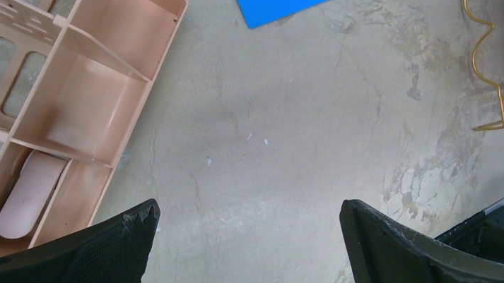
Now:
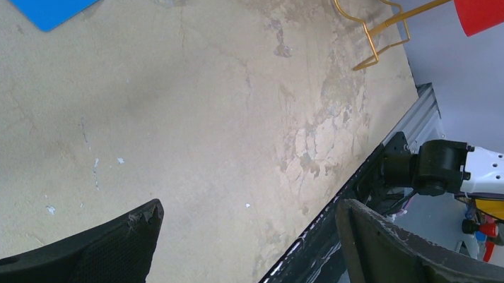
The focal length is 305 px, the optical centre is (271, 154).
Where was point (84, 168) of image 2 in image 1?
[240, 137]
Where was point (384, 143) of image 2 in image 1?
[487, 212]
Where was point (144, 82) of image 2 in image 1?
[301, 85]
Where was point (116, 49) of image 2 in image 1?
[290, 54]
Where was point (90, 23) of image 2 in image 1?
[279, 30]
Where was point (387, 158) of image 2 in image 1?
[488, 227]
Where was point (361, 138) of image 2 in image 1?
[464, 198]
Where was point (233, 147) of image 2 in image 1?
[350, 163]
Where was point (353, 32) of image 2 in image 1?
[481, 94]
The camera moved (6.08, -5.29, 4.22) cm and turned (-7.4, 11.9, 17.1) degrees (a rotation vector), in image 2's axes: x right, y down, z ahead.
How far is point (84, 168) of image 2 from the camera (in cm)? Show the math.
Same point in image 1: (240, 137)
Lens distortion: small
With the camera's turn undone = (240, 137) rotated by (7.4, -11.9, -17.1) degrees = (164, 116)
Shift in x = 164 - 84 = 80 px
Pixels from centre = 164 - 271 = -107 px
Depth = (focal length * move right - pixels from centre * move ahead) / shift = (305 * 6.08 - (-107) * 4.22) / 80 = (1854.4 - (-451.54)) / 80 = 2305.94 / 80 = 28.8 cm
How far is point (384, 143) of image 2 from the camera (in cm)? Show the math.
Same point in image 1: (487, 212)
Lens distortion: small
With the camera's turn undone = (487, 212) rotated by (7.4, -11.9, -17.1) degrees = (404, 119)
Shift in y = 119 - 143 = -24 px
Pixels from centre = 119 - 154 = -35 px
Depth = (focal length * move down - pixels from centre * move ahead) / shift = (305 * (-5.29) - (-35) * 4.22) / (-24) = (-1613.45 - (-147.7)) / (-24) = -1465.75 / (-24) = 61.1 cm
